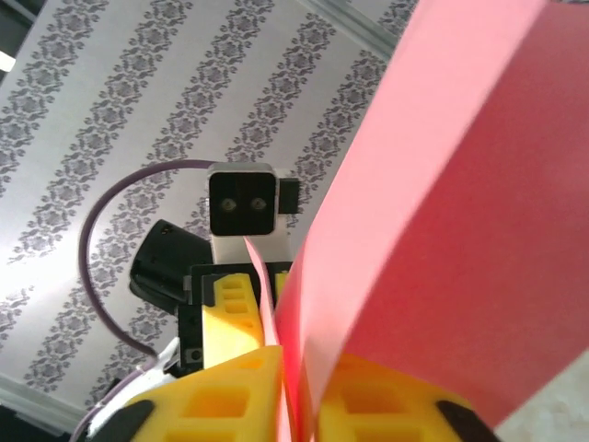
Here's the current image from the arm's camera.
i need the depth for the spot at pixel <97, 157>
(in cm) Around 72.5cm
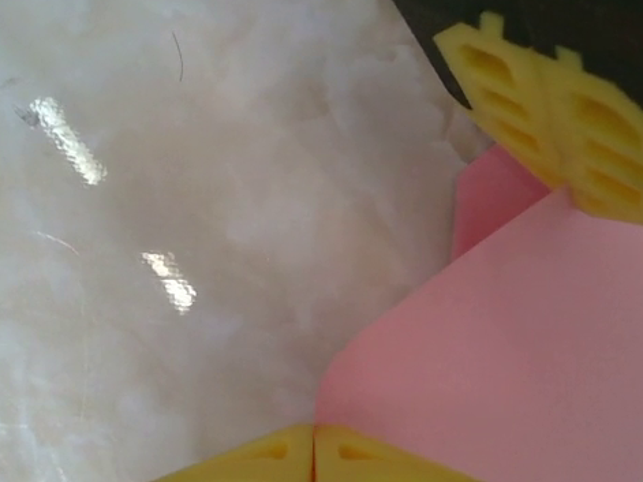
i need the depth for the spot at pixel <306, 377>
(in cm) Around 13.3cm
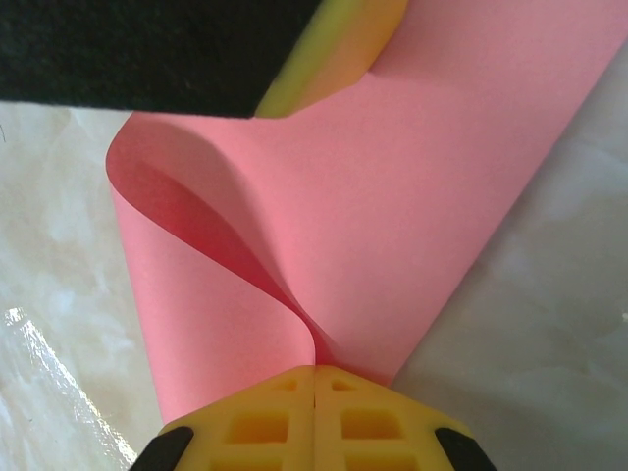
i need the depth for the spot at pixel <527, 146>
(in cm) Around 7.2cm
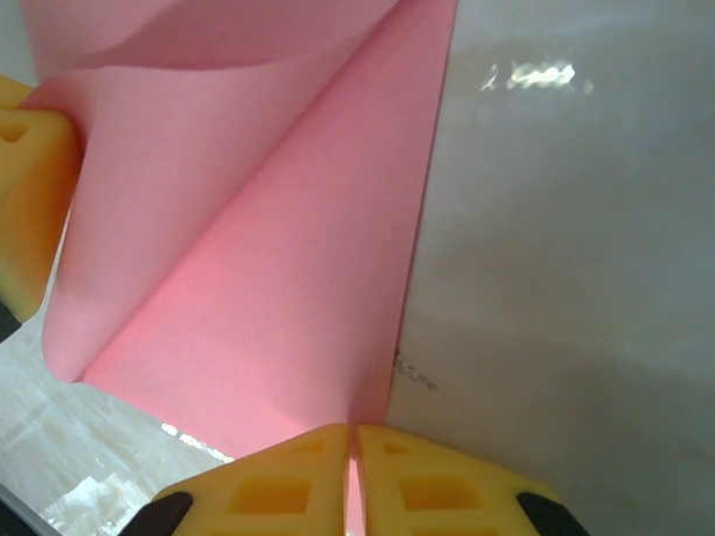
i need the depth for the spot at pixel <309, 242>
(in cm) Around 7.5cm
